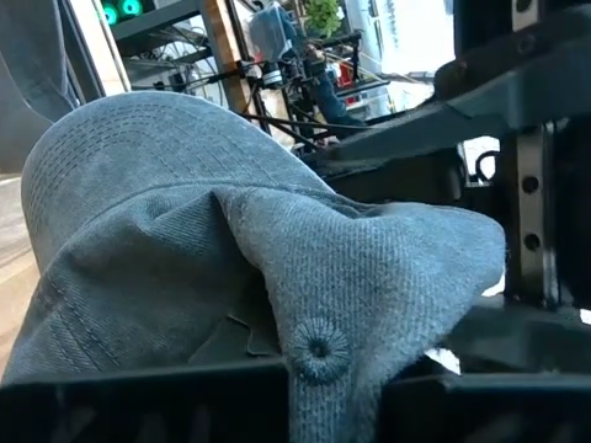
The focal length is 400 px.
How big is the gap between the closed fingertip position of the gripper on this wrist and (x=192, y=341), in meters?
0.035

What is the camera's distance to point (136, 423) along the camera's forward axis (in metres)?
0.035

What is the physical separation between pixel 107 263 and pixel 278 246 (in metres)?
0.057

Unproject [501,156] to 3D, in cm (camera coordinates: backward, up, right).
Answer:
(-15.4, 2.4, 7.7)

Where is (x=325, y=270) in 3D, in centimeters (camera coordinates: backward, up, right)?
(-7.8, -0.9, 0.6)

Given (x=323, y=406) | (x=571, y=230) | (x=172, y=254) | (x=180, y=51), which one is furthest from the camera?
(x=180, y=51)

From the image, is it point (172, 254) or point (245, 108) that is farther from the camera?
point (245, 108)

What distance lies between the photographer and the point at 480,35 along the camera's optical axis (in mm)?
155

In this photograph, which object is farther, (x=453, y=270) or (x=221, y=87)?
(x=221, y=87)

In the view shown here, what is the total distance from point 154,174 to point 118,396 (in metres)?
0.101

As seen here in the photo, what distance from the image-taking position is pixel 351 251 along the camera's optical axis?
0.257 feet

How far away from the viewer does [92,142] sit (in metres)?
0.135

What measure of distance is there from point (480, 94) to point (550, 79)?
0.022 m

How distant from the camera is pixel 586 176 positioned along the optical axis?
146 millimetres

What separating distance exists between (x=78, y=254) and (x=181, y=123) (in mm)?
54

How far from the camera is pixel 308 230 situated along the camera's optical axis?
0.083 meters

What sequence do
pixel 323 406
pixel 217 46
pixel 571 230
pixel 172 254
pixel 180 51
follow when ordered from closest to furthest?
pixel 323 406
pixel 172 254
pixel 571 230
pixel 217 46
pixel 180 51

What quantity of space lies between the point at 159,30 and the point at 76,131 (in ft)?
5.042

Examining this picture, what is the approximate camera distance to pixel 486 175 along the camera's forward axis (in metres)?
0.159

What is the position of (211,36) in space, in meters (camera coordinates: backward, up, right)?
(-1.461, 0.687, -0.314)

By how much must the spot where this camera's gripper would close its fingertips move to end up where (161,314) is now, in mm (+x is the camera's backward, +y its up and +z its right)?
(-2, -7, -41)

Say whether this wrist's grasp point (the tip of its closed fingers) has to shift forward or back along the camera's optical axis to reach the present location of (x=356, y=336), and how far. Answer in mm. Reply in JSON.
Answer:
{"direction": "back", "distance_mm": 40}

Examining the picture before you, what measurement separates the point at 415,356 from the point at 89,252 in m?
0.091

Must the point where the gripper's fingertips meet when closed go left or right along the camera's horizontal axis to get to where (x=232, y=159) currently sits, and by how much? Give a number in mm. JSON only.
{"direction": "left", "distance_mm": 23}

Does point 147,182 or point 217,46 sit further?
point 217,46

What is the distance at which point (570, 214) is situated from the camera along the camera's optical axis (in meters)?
0.151

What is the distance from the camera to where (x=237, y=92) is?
5.025 feet
